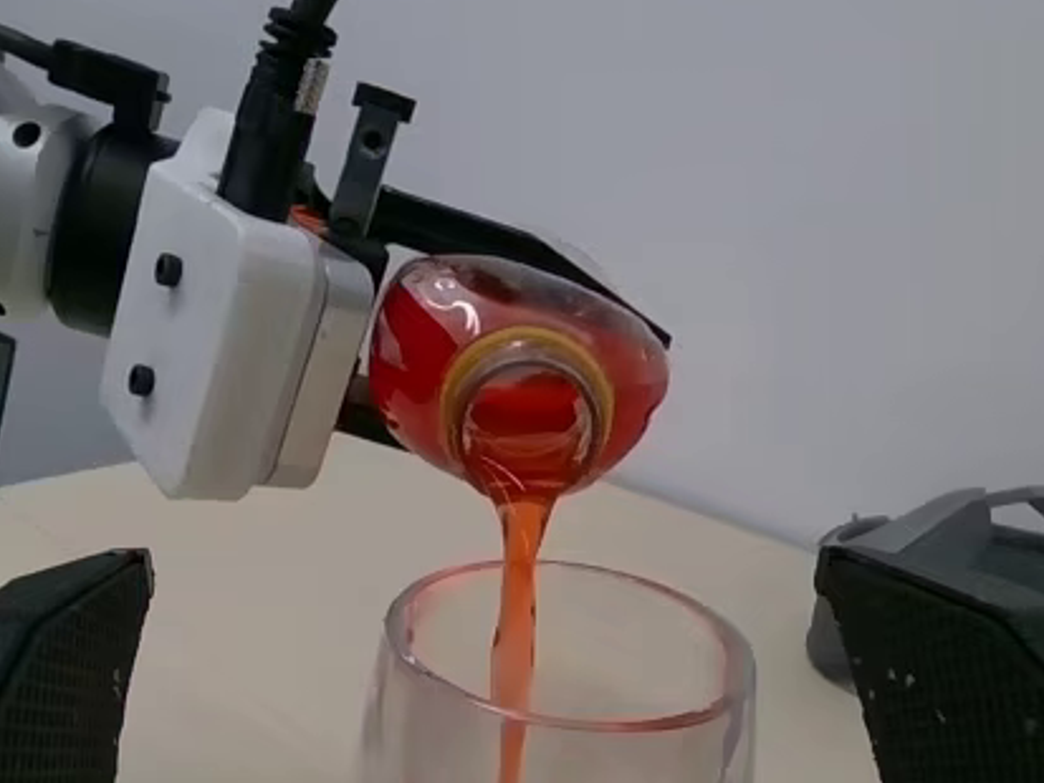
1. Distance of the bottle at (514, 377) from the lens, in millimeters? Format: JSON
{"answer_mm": 173}
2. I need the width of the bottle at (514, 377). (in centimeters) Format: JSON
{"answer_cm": 5.3}
